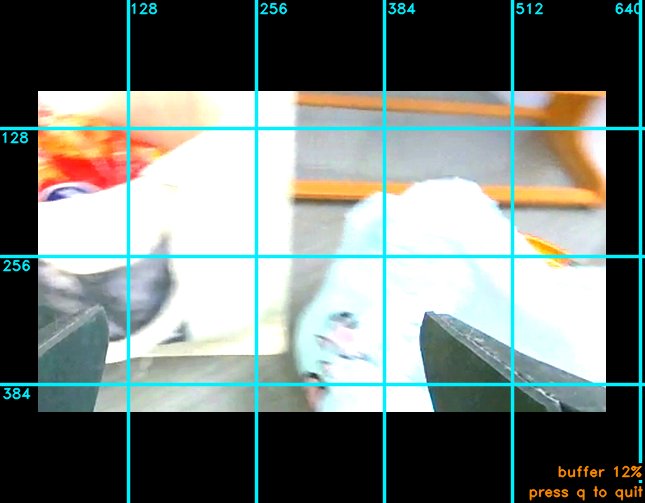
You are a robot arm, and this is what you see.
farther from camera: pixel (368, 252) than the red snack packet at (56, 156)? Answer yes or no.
No
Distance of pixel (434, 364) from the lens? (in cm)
14.0
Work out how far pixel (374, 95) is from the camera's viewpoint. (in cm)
77.1
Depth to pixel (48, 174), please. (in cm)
48.5
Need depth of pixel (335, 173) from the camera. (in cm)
68.2
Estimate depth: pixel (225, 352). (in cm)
50.3
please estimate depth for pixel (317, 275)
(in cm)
58.4
